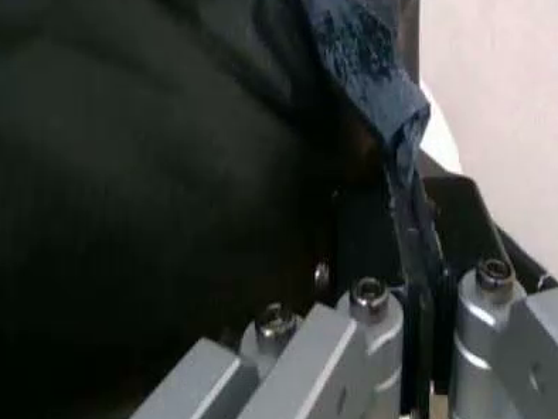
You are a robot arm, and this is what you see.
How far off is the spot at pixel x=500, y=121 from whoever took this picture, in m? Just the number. 0.457
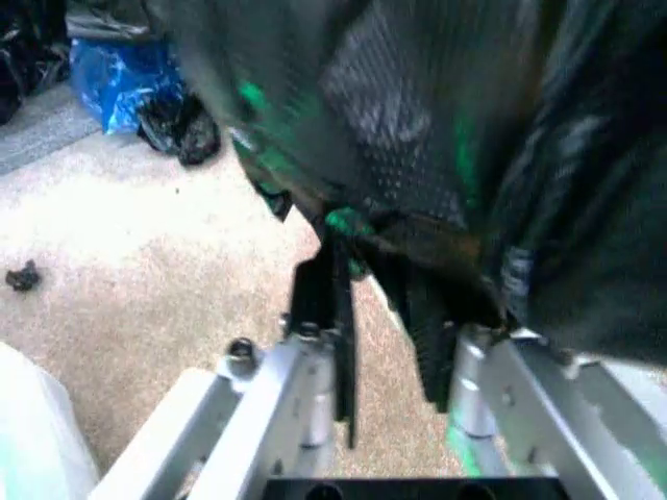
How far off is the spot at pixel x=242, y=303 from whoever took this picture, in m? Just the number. 0.475
